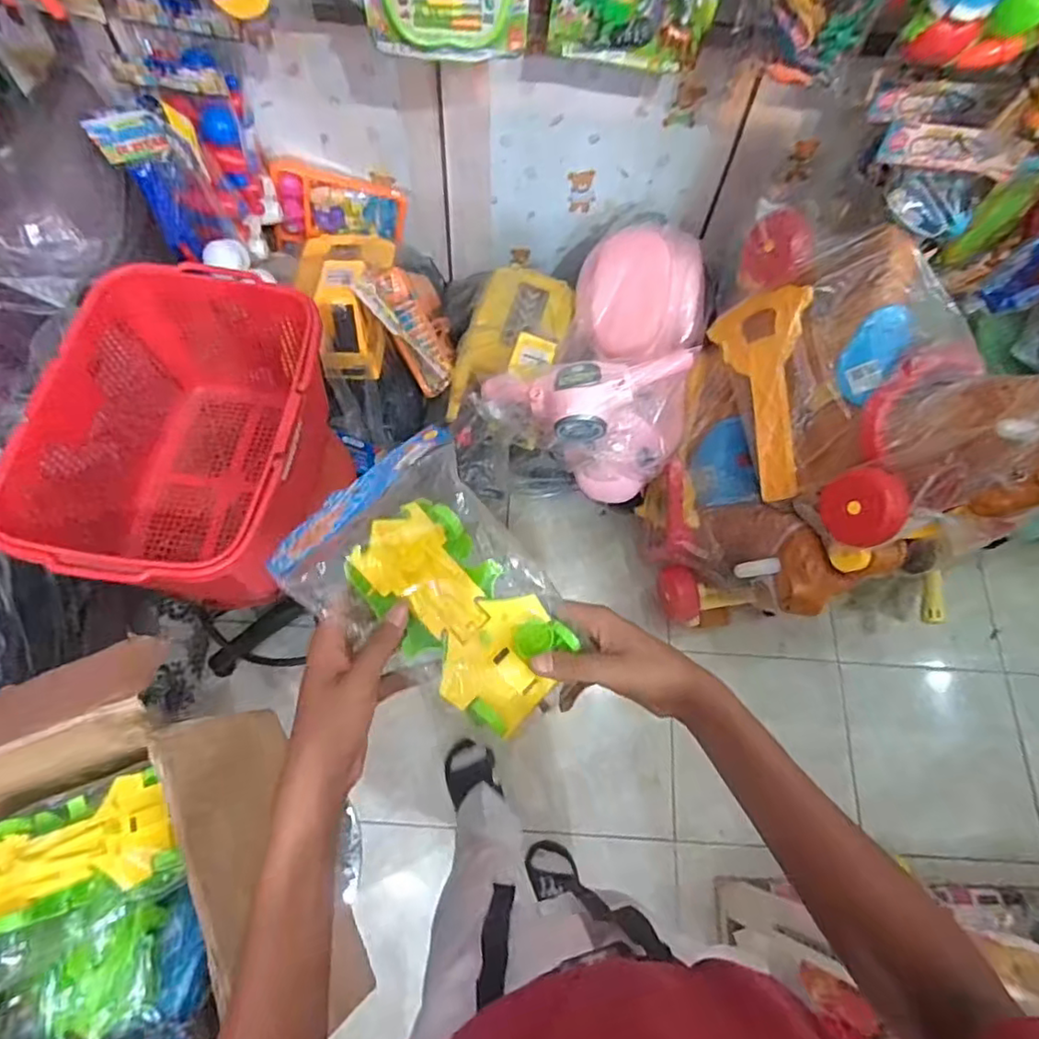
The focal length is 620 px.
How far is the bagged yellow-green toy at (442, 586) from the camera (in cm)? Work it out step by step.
Edges: (340, 489), (544, 706)
Physical span ≈ 21.7 cm
Apparent span = √((544 − 340)² + (706 − 489)²) = 298 px
Distance from the camera = focal length × physical span / apparent span = 620 × 21.7 / 298 = 45.1 cm
